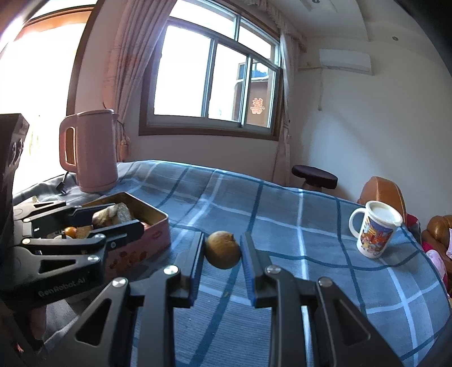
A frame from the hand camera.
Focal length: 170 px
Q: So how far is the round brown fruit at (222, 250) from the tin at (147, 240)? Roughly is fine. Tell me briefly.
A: approx 152 mm
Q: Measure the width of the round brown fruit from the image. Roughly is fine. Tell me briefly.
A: The round brown fruit: about 23 mm.
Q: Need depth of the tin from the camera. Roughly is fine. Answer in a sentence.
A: It's roughly 216 mm from the lens.
